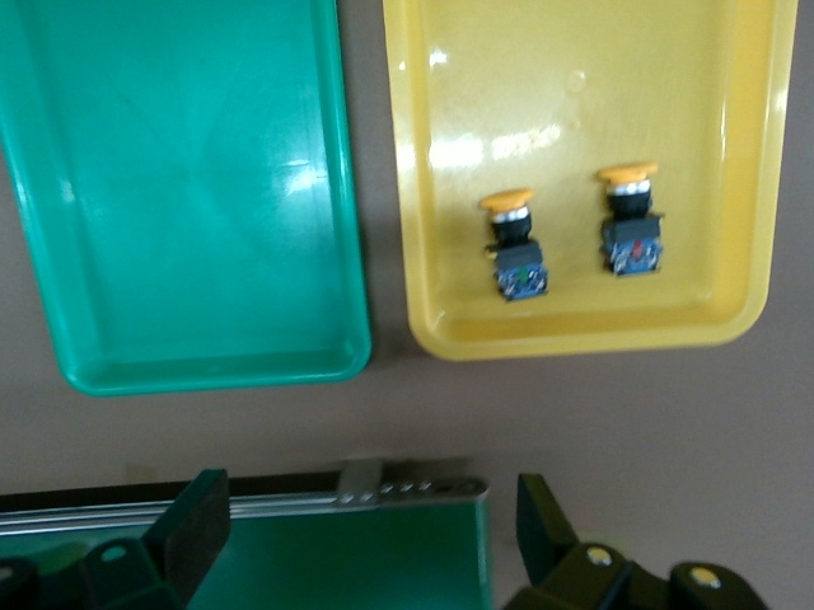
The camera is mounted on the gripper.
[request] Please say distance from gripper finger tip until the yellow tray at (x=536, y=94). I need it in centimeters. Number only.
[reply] 30.8
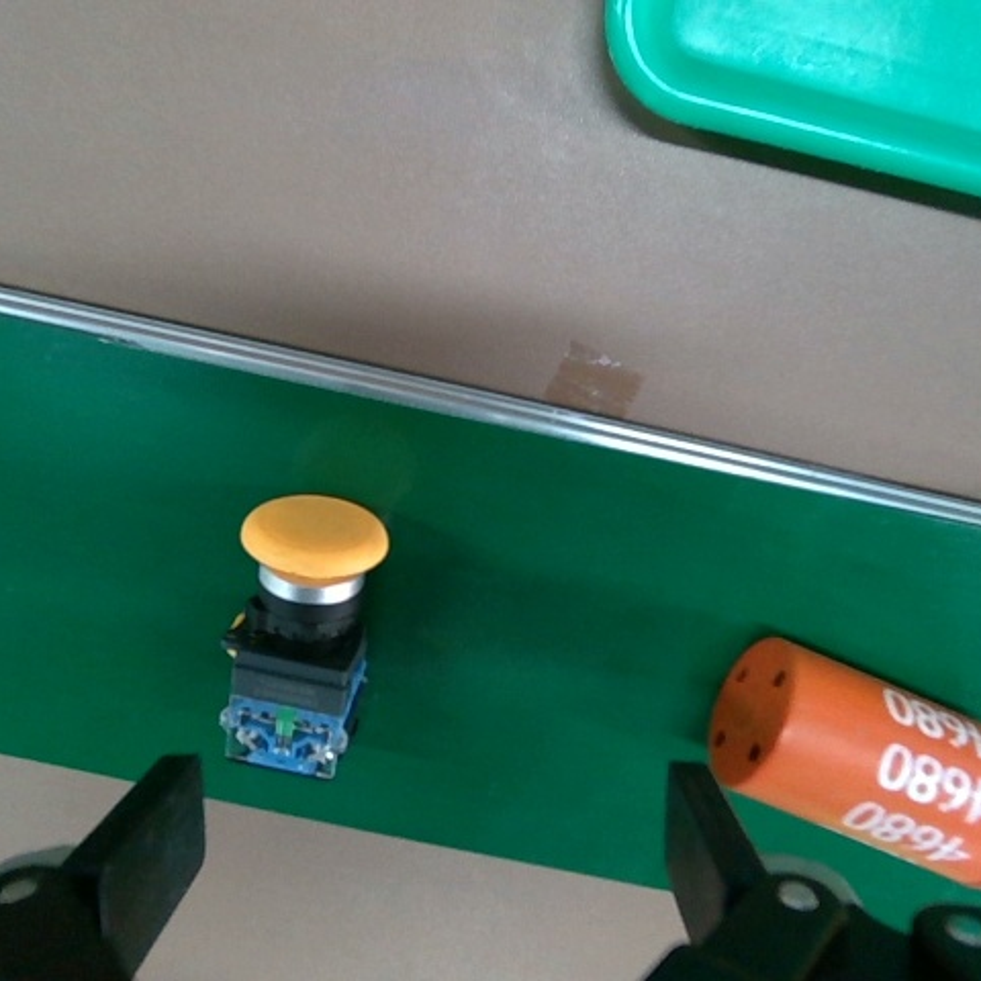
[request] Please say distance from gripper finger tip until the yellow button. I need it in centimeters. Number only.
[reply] 7.7
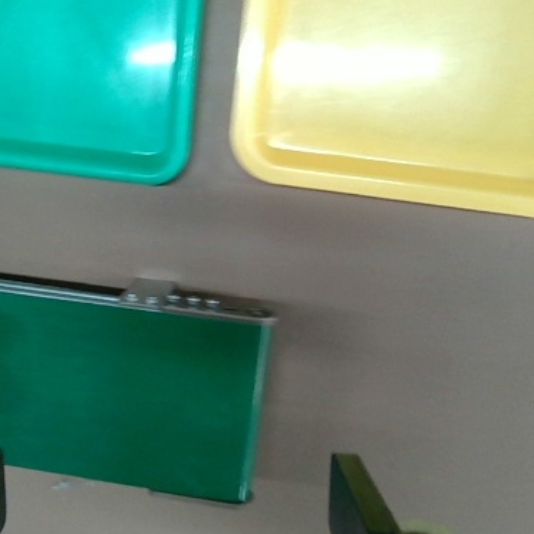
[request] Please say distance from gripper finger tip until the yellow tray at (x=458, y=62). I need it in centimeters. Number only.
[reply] 36.4
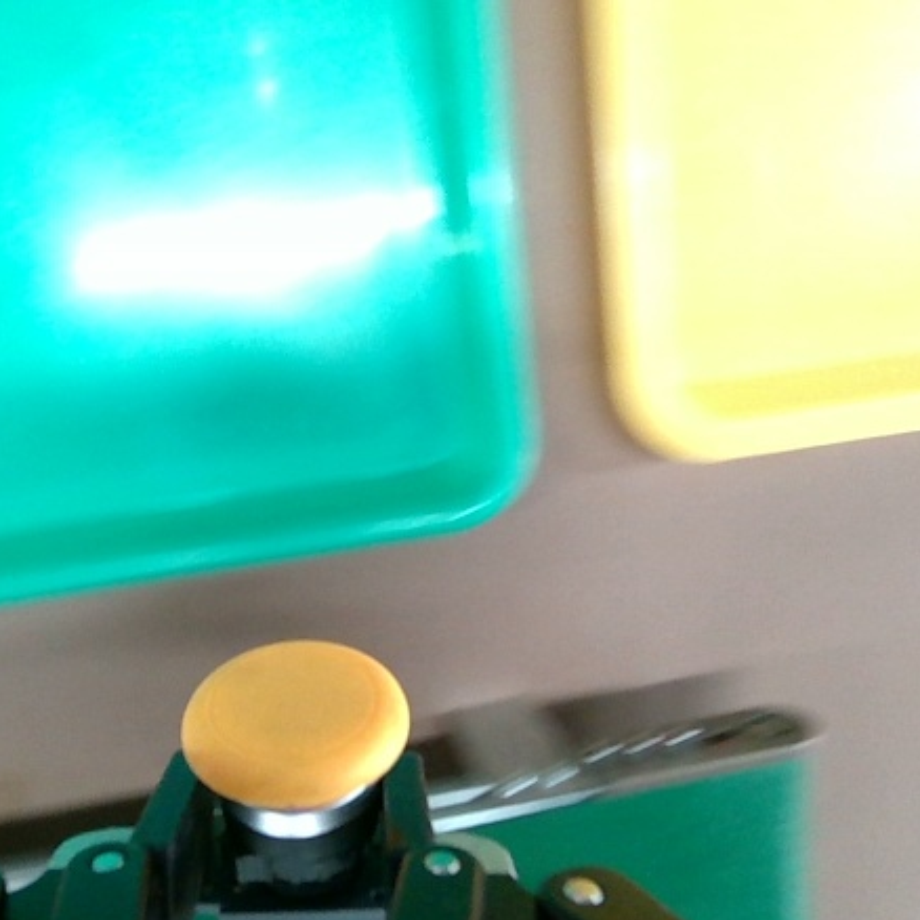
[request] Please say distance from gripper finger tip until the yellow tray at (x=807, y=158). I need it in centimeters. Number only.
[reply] 28.6
